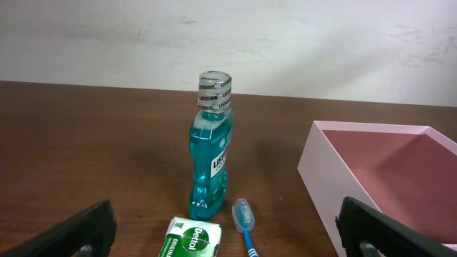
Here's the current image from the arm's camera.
(1) Can you tell me the distance from the gripper's fingers to the green-and-white soap pack at [193, 238] (cm)?
Solution: 15.7 cm
(2) What depth would a depth sensor at the camera report for the teal mouthwash bottle at [213, 121] (cm)?
Solution: 22.4 cm
(3) Compute the left/right, up/down and forward/back components of the move to the toothbrush at [241, 213], in the hand frame. (Unit: cm)
Solution: 1.5 cm to the right; 13.9 cm down; 13.3 cm forward
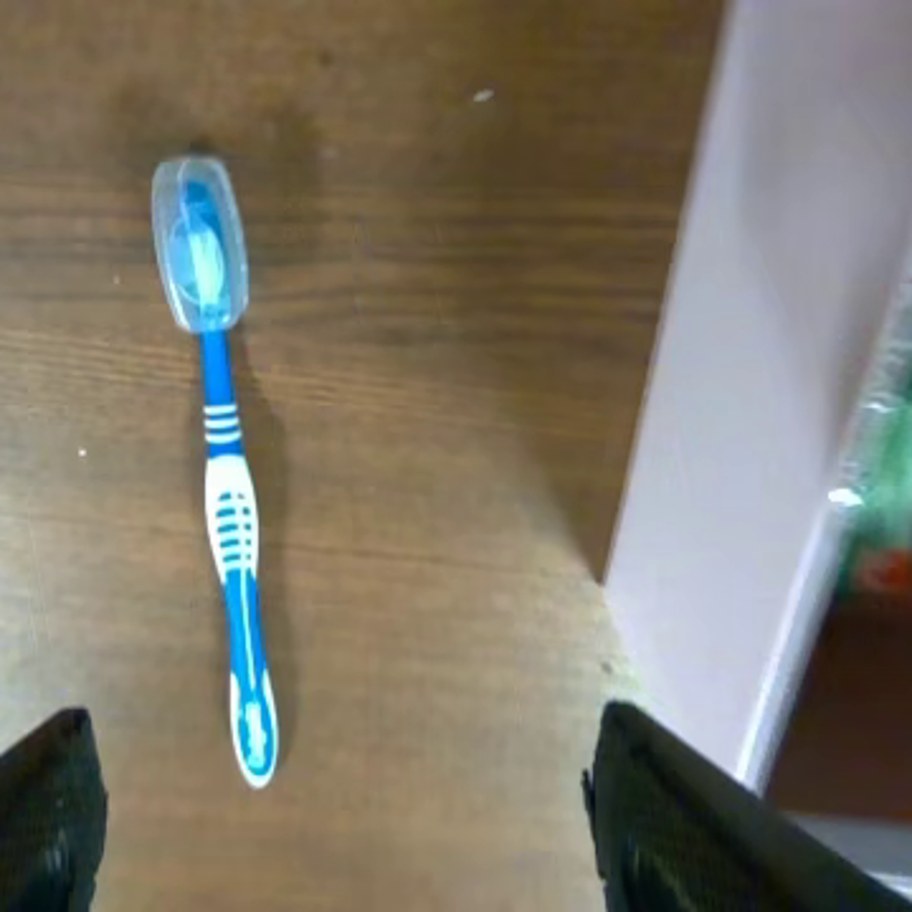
(4) Can you tell me the distance from the gripper's fingers to the toothbrush at [191, 201] (cm)?
Solution: 12.7 cm
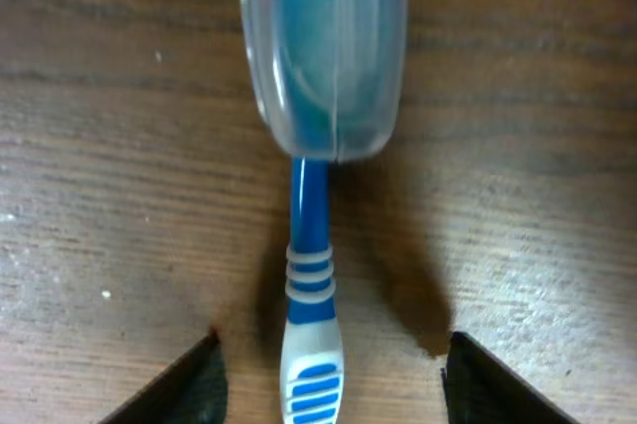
(5) Can you tell me the distance from the gripper's fingers to the toothbrush at [313, 356] (cm)?
Solution: 1.3 cm
